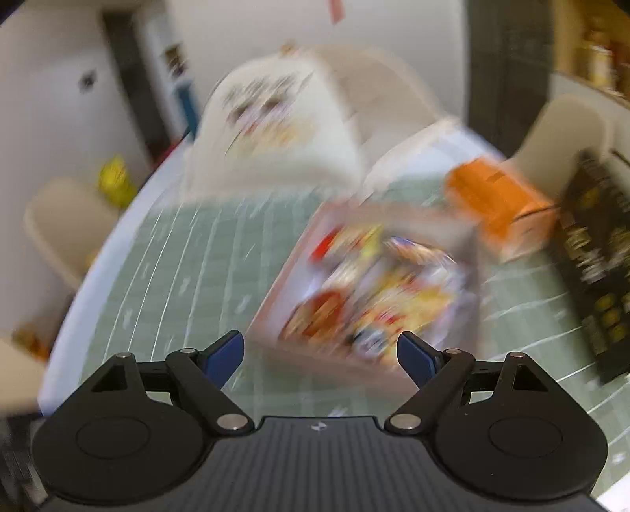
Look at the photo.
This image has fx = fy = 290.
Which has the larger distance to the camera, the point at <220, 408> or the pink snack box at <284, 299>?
The pink snack box at <284, 299> is the more distant one.
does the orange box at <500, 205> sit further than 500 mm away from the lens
no
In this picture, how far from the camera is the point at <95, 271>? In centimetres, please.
It's 45.6 cm away.
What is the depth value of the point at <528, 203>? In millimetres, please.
It's 287 mm away.
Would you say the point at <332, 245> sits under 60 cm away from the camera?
yes
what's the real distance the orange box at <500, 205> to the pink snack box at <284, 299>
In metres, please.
Somewhere around 0.277 m.
